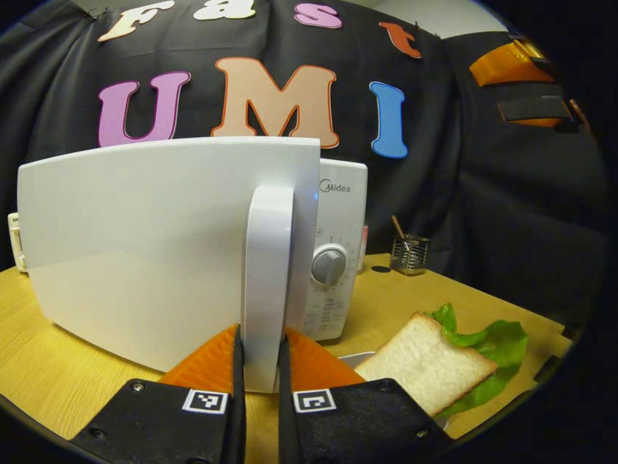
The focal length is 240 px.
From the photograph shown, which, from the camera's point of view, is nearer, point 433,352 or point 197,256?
point 197,256

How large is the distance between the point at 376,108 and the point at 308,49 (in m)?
0.289

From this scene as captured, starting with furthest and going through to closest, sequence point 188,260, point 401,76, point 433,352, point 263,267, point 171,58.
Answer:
point 401,76, point 171,58, point 433,352, point 188,260, point 263,267

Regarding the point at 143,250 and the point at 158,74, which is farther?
the point at 158,74

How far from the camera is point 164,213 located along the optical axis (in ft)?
0.352

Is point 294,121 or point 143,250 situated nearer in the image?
point 143,250

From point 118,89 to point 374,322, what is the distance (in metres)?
0.889

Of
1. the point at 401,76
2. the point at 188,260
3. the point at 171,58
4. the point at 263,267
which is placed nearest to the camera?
the point at 263,267

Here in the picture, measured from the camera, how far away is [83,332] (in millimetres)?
127

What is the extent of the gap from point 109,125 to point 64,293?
1.967 feet

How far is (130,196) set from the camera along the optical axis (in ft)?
0.336

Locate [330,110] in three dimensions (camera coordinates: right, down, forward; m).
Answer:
(0.075, -0.366, 0.561)

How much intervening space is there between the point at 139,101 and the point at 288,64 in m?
0.428

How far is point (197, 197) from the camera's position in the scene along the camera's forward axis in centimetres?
10.8

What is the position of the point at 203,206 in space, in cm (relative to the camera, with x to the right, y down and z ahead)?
(-5.2, -1.5, 10.9)

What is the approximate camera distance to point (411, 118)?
658mm

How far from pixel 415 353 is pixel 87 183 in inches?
10.70

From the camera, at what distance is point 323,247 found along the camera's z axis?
22.9cm

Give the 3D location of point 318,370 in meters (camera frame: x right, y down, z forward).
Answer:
(0.008, 0.068, 0.088)

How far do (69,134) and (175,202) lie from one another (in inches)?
29.91

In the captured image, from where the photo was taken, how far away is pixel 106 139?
423 millimetres

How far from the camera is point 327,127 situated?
569mm

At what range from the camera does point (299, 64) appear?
507mm
